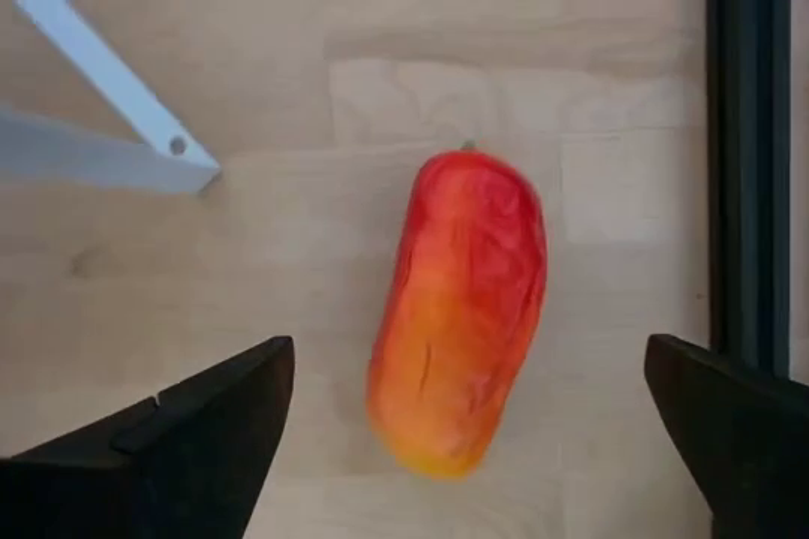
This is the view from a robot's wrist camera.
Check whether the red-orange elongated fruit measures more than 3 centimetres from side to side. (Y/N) Y.
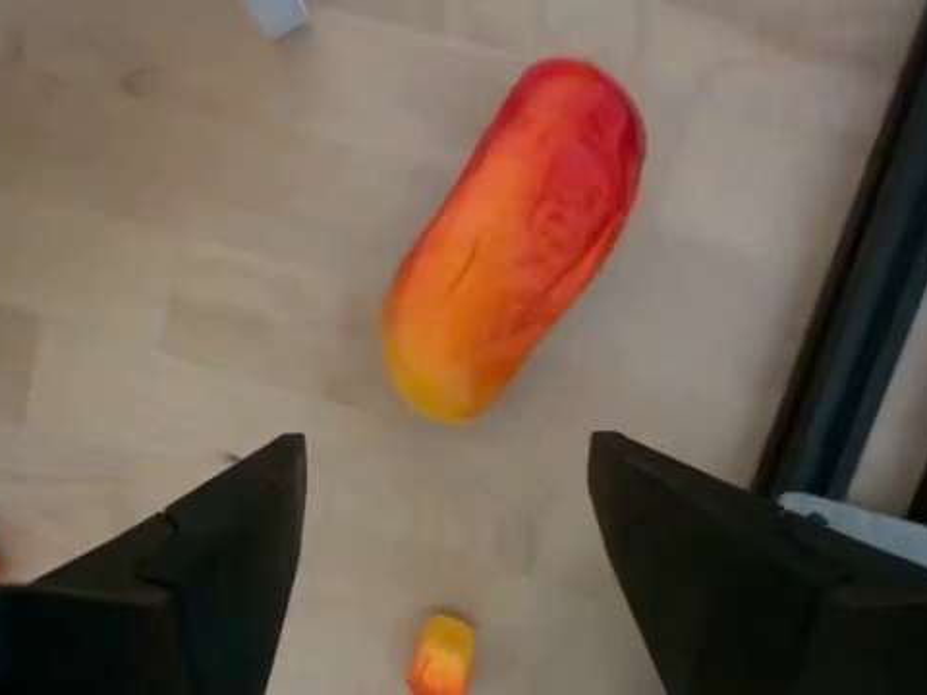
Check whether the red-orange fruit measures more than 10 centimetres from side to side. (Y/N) N.
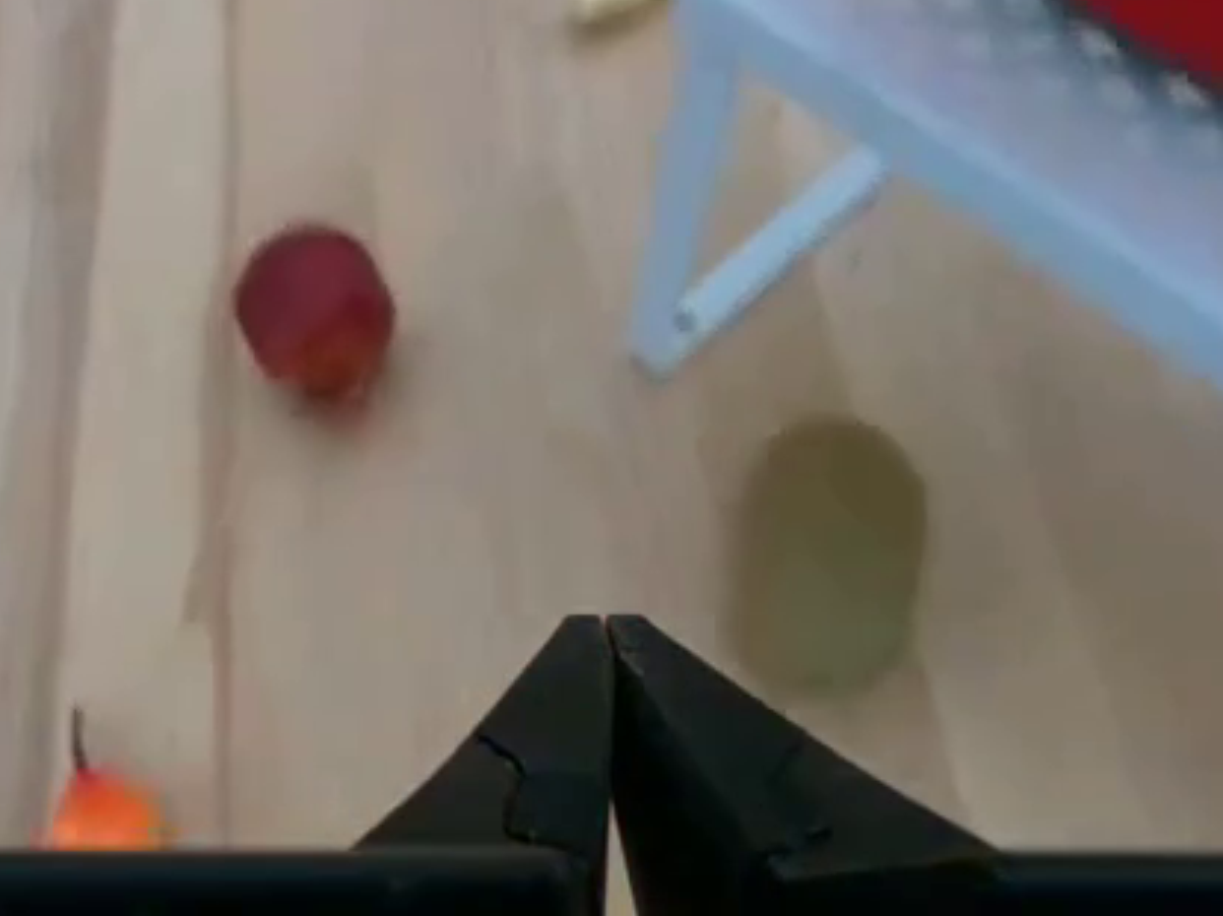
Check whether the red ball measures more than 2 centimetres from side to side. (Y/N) Y.
